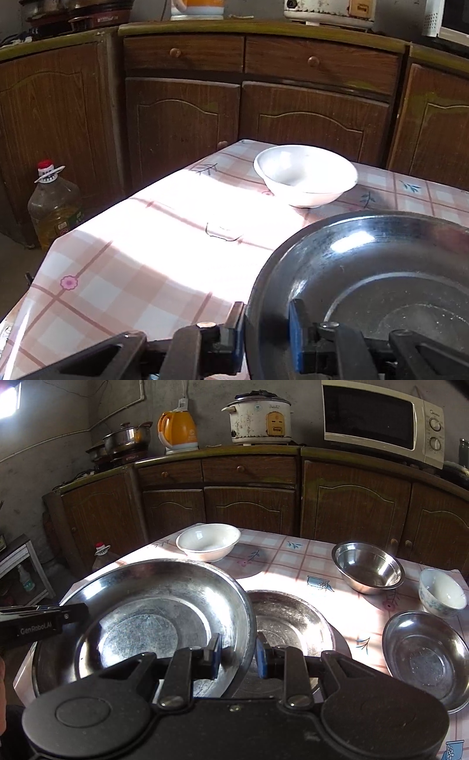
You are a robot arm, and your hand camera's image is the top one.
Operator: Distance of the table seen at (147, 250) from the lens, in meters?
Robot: 0.386
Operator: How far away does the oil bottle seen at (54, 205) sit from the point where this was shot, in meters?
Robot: 0.886
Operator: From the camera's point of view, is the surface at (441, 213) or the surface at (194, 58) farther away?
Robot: surface at (194, 58)
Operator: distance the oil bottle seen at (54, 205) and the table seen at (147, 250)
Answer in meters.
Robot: 0.656
